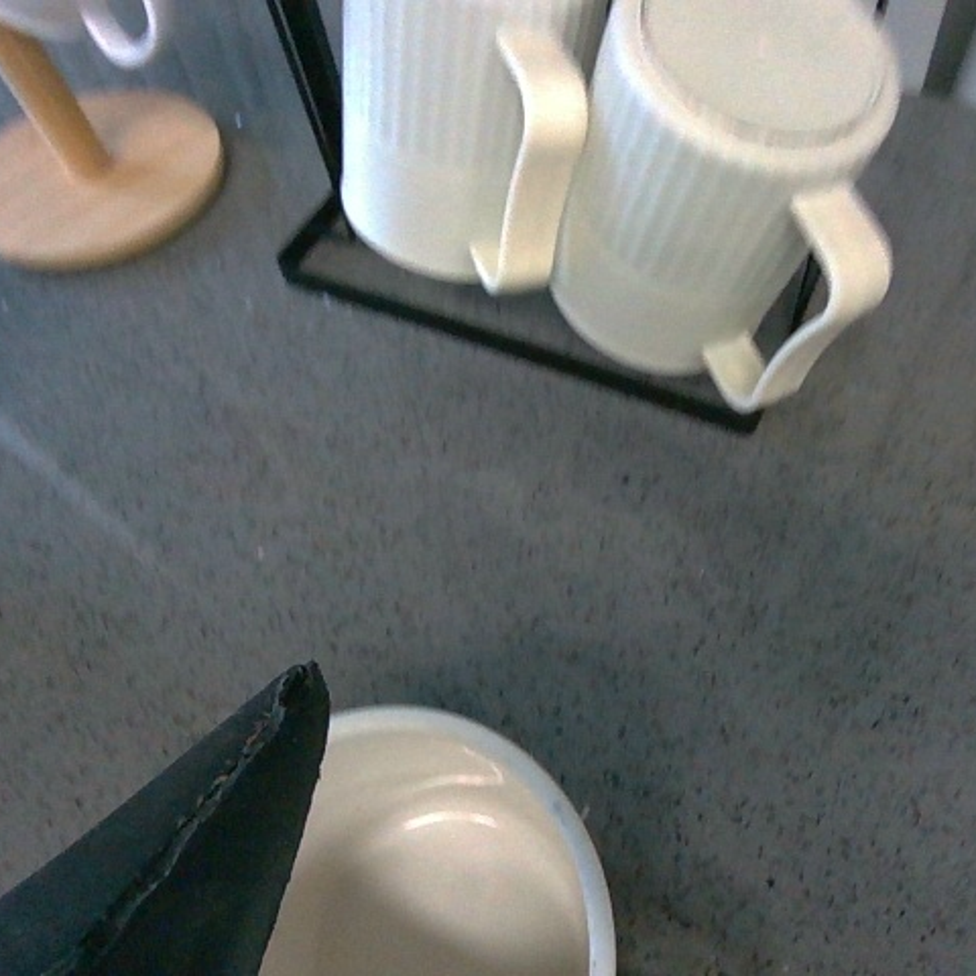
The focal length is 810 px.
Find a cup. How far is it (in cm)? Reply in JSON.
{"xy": [741, 112], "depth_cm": 18.7}
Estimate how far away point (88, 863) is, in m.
0.066
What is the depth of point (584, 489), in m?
0.305
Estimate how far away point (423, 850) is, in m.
0.243
